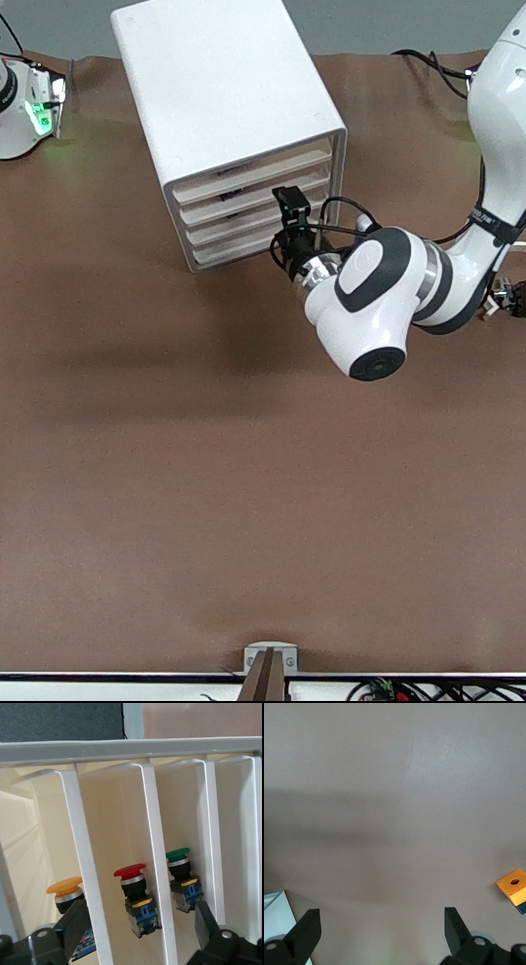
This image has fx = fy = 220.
- Depth estimate for the drawer located at (94, 881), please. Use millimeters.
= 175
- Which way is the drawer located at (94, 881), left or right of the gripper jaws?
= left
- For the gripper to line up with the drawer located at (94, 881), what vertical move in the gripper's own frame is needed, in millimeters?
= 23 up
